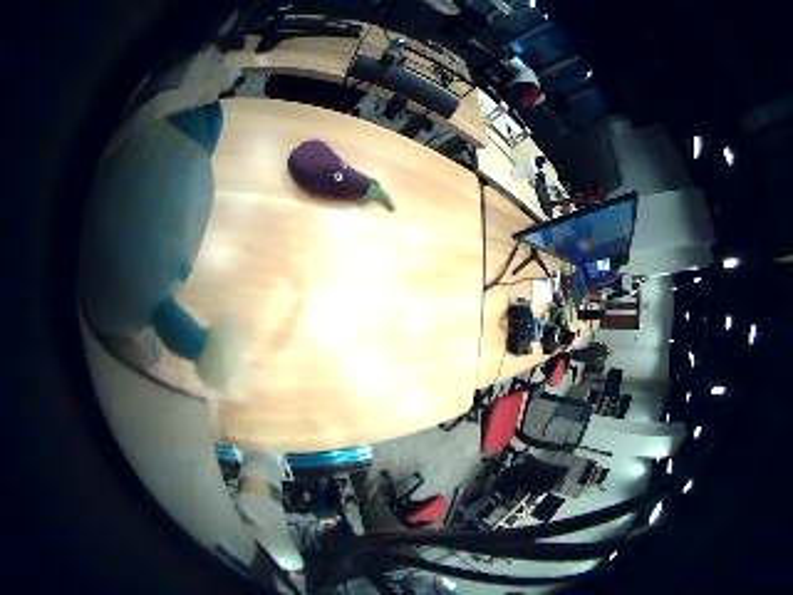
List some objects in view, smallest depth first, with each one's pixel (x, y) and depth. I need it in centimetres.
- purple eggplant: [313, 164]; 24.7 cm
- black device: [521, 321]; 59.7 cm
- black device: [551, 333]; 77.6 cm
- red chair: [501, 420]; 92.6 cm
- red chair: [556, 368]; 144.3 cm

